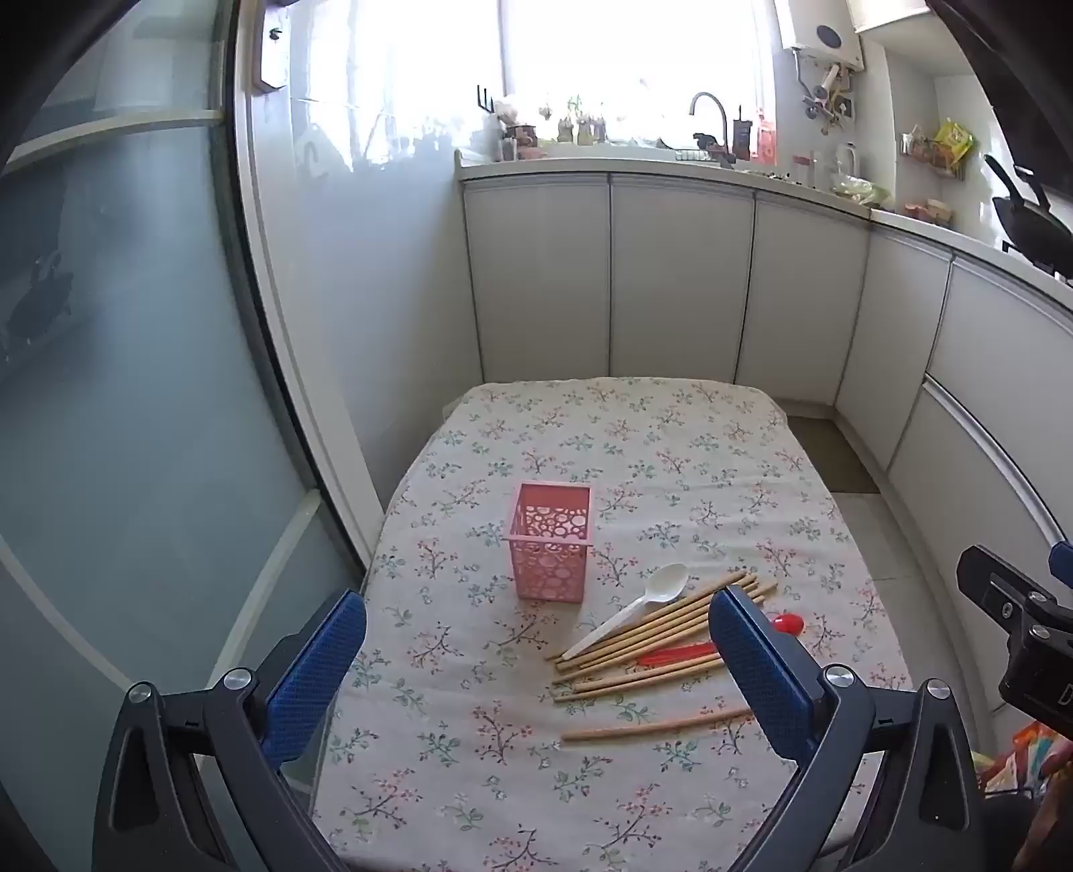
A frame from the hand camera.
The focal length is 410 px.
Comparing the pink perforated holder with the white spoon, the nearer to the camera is the pink perforated holder.
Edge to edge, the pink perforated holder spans 3 inches.
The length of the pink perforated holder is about 5 inches.
